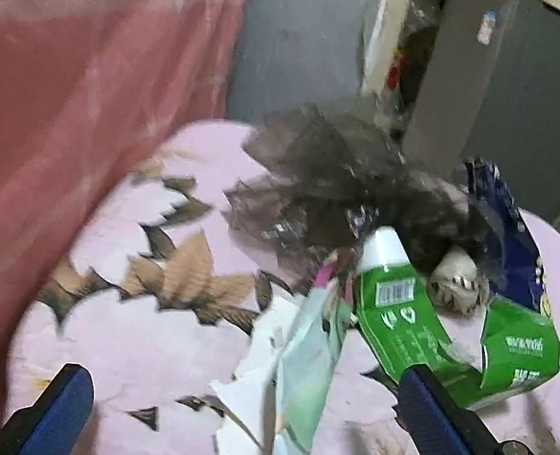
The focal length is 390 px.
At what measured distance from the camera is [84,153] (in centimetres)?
19.3

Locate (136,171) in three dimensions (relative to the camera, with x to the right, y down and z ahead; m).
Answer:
(-0.103, -0.042, 0.264)

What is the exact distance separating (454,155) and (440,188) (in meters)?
0.968

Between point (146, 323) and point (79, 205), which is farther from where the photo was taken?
point (79, 205)

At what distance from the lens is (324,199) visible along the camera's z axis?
20.2 cm

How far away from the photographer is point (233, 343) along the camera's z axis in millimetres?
161

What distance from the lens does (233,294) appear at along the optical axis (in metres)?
0.187

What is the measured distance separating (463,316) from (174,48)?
285 millimetres

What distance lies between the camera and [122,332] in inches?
5.88

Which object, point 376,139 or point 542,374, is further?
point 376,139

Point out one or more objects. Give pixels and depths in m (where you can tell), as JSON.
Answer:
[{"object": "table", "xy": [139, 359], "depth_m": 0.141}, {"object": "dark bag", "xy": [341, 195], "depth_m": 0.202}, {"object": "torn white wrapper", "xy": [266, 429]}]

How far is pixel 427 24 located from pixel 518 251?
64.10 inches

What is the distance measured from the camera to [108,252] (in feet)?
0.615

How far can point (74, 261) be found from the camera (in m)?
0.176

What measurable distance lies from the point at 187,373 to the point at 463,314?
167mm

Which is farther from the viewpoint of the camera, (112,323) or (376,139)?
(376,139)

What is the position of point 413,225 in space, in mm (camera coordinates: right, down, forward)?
(76, -2, 213)

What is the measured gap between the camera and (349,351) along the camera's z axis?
174 millimetres
